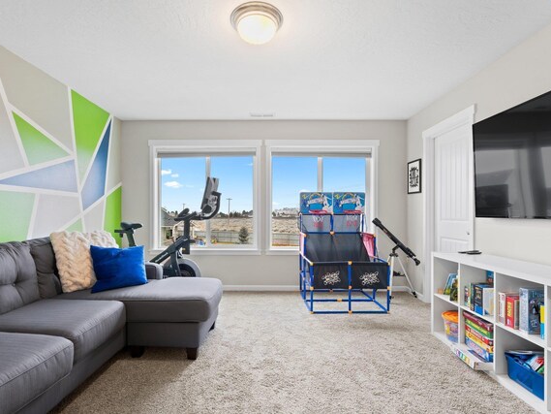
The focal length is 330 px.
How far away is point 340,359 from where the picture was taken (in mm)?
2563

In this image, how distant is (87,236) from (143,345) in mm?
1136

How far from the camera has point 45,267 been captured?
2.54 metres

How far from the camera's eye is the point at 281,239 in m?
4.92

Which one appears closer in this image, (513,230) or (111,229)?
(513,230)

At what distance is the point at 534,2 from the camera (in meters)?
2.14

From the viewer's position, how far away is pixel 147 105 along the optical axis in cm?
403

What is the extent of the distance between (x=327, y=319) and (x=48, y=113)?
3.42 m

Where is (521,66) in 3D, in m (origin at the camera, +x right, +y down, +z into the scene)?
(1.89, -1.08, 2.64)

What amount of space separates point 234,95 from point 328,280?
229 centimetres

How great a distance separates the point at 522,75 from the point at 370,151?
7.59 feet

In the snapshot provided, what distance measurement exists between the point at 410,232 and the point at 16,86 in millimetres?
4687

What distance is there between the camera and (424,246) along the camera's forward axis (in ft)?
13.9

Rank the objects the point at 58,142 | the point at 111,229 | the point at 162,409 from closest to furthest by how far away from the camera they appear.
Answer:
the point at 162,409, the point at 58,142, the point at 111,229

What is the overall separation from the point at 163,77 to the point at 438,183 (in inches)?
130

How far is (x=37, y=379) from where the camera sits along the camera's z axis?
1.46 metres

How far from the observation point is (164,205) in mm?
4845

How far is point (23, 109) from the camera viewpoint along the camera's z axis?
276 cm

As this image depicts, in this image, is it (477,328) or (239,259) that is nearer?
(477,328)

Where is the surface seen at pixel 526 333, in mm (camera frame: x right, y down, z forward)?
(1497, 753, 2051)

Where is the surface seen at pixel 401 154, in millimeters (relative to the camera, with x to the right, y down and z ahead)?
(1790, -746, 4828)

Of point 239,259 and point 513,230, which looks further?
point 239,259

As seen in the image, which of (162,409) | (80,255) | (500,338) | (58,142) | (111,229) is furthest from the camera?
(111,229)
